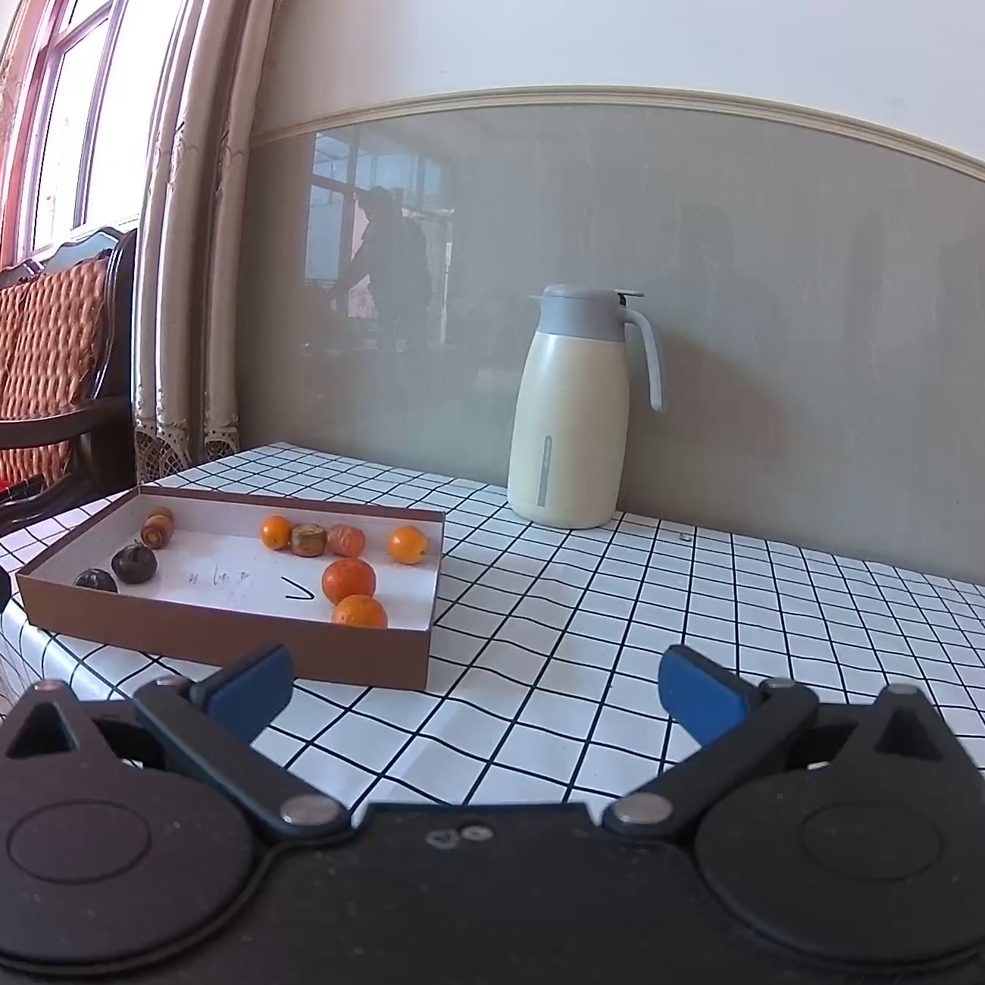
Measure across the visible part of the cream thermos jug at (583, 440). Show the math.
Actual span: about 27.5 cm
Edge pixels: (569, 528), (609, 289)
Apparent span = sqrt((609 - 569)^2 + (528 - 289)^2) = 242 px
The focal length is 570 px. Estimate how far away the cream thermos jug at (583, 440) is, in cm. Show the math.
Depth = focal length * actual span / apparent span = 570 * 27.5 / 242 = 64.8 cm
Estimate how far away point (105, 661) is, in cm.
33.0
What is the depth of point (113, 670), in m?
0.326
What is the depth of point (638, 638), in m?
0.442
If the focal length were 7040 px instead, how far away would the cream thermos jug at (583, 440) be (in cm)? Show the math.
Depth = focal length * actual span / apparent span = 7040 * 27.5 / 242 = 800.0 cm
